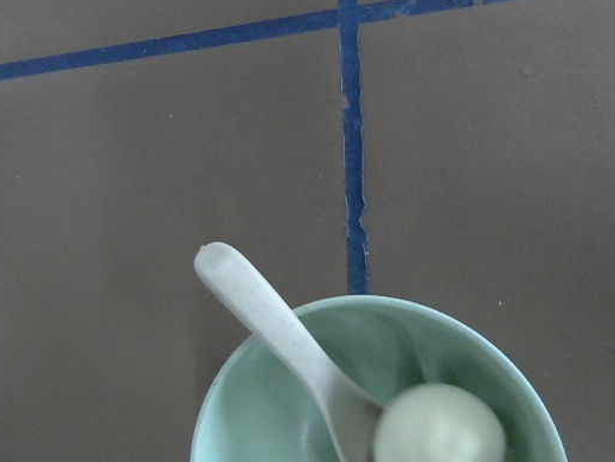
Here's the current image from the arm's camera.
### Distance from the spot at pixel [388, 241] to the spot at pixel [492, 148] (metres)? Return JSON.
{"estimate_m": 0.064}

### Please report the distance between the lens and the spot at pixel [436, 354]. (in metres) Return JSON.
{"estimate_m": 0.222}

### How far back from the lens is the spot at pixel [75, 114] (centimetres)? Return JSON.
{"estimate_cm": 31.1}

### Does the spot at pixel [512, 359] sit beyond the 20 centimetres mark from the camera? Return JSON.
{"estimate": true}

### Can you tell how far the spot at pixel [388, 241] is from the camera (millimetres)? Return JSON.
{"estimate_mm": 262}

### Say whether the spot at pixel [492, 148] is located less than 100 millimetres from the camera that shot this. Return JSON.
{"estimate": false}

